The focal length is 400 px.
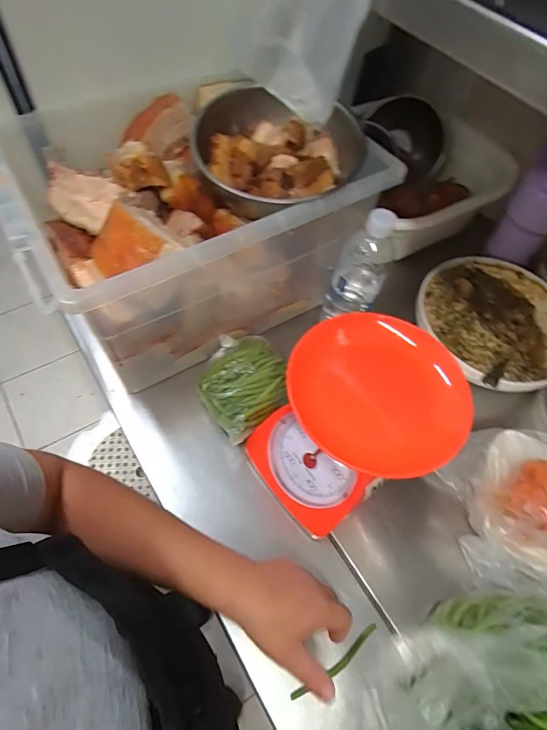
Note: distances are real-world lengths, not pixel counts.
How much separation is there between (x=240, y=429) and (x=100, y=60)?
51.4 cm

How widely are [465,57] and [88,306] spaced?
0.350 metres

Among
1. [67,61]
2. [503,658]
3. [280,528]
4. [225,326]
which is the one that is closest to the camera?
[503,658]

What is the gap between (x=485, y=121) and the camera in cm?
80.4

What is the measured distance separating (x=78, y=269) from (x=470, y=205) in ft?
1.792

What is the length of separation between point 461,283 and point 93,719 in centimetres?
63.8

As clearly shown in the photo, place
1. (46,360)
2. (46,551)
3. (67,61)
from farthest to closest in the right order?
(46,360) → (67,61) → (46,551)

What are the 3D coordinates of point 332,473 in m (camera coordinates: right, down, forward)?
(0.061, 0.115, 0.423)

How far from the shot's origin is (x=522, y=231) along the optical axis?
0.648m

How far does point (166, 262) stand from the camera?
362 mm

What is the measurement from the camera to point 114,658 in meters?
0.194

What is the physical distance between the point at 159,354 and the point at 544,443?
0.464 m

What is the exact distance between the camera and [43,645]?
0.175 m

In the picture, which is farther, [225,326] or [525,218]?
[525,218]

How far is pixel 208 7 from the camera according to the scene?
21.74 inches

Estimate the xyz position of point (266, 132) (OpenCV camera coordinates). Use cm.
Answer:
(-1.0, -27.4, 49.2)

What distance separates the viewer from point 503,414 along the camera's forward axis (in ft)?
1.943

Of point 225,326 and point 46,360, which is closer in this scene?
point 225,326

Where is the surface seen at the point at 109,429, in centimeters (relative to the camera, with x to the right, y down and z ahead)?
(-34.0, 13.5, 81.4)

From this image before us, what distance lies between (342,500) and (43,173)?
0.518m

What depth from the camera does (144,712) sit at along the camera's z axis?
19.4 cm

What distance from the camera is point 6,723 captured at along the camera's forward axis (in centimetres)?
15.1

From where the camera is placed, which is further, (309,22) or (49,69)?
(49,69)
